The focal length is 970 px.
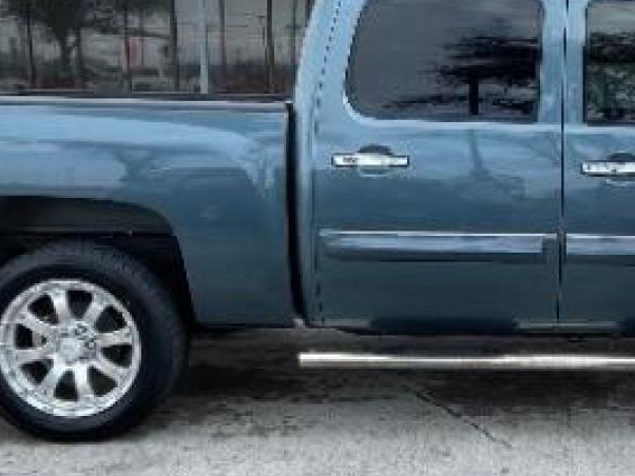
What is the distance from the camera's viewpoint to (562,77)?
396cm

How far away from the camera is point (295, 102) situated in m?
4.15

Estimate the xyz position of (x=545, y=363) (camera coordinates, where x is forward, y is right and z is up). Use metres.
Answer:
(4.03, 0.97, -0.54)

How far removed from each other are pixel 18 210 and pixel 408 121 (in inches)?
69.3

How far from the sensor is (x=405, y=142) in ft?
13.2

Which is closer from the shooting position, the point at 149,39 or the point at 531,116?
the point at 531,116

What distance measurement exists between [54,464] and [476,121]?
2.23 metres

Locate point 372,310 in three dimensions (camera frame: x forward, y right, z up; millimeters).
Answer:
(4236, 247, -311)

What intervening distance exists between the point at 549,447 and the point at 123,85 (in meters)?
21.2

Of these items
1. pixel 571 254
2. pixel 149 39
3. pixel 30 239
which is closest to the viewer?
pixel 571 254

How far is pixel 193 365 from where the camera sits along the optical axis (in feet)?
18.0

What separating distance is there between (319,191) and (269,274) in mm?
428

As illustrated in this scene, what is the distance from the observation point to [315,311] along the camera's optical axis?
169 inches

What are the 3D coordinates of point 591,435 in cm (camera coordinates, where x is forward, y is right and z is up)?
(419, 121, -88)

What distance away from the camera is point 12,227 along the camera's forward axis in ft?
14.9

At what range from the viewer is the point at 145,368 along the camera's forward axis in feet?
14.2

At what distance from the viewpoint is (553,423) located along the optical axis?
4.35 metres

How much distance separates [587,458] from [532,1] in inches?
76.8

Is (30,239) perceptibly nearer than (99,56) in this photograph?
Yes

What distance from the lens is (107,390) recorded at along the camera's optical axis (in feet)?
14.8

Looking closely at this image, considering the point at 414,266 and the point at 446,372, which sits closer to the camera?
the point at 414,266

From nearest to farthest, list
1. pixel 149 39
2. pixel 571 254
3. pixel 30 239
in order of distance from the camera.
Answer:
pixel 571 254 < pixel 30 239 < pixel 149 39

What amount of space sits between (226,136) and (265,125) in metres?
0.16
